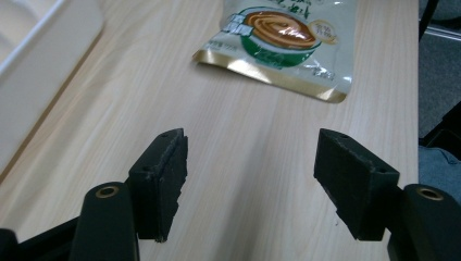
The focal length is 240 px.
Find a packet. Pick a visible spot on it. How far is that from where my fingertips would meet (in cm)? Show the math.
Where the fingertips would meet: at (250, 146), depth ≈ 11.4 cm
Packet: at (282, 42), depth ≈ 18.7 cm
Forward = object depth − fingertip depth = 18.7 − 11.4 = 7.3 cm
Right of the fingertips ≈ 3.1 cm
Down from the fingertips ≈ -7.7 cm
Total distance = √(forward² + right² + down²) = √(7.3² + 3.1² + (-7.7)²) = 11.1 cm
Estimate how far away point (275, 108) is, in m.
0.183
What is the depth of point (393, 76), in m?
0.194
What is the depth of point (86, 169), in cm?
16.4
